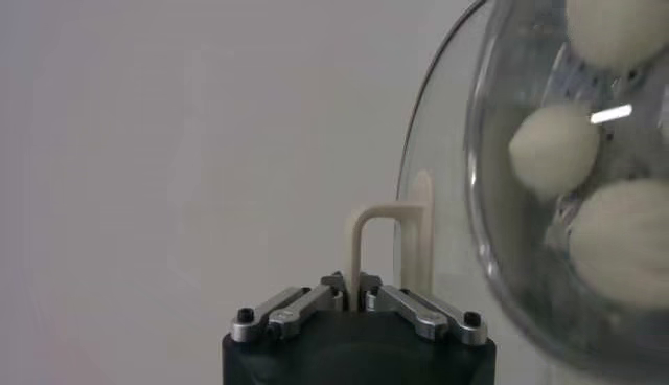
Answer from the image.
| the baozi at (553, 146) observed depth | 24.4 cm |
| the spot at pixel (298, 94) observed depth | 52.3 cm |
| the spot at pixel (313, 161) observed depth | 51.6 cm |
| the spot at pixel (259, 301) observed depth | 50.3 cm |
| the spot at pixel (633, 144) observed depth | 22.0 cm |
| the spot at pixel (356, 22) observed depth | 53.0 cm |
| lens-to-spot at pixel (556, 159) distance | 24.5 cm |
